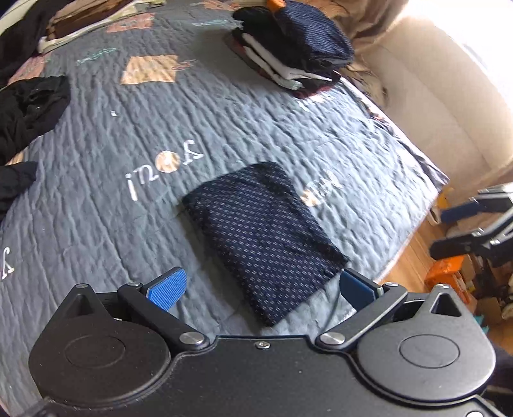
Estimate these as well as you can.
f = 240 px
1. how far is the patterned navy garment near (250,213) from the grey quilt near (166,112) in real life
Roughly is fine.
377 mm
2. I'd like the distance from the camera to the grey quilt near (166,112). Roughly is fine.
579 mm
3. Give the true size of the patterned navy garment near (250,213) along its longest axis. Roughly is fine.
303 mm
